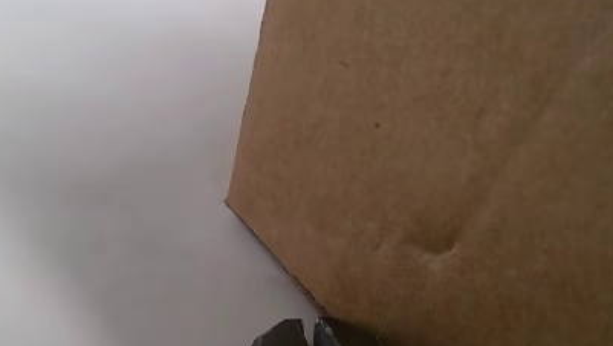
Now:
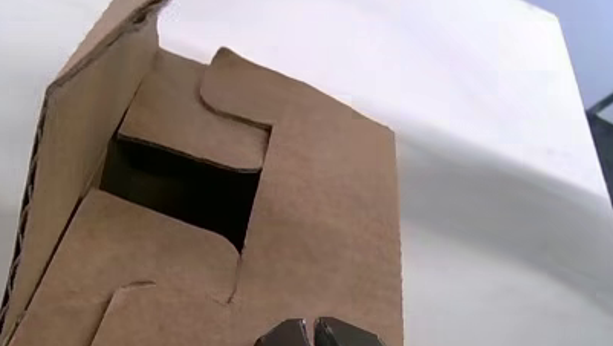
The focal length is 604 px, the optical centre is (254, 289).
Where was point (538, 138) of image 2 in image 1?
out of view
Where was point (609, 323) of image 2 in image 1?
out of view
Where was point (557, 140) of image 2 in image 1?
out of view
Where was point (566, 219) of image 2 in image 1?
out of view
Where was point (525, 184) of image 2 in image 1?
out of view
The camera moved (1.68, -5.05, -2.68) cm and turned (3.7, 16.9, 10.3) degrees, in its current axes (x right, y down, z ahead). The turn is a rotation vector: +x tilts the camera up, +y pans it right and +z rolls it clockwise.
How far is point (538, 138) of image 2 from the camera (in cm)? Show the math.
Same point in image 1: out of view, so can't triangulate
Depth by eye ~ 38.4 cm
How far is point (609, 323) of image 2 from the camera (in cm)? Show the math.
Same point in image 1: out of view, so can't triangulate
Depth by eye ~ 26.8 cm
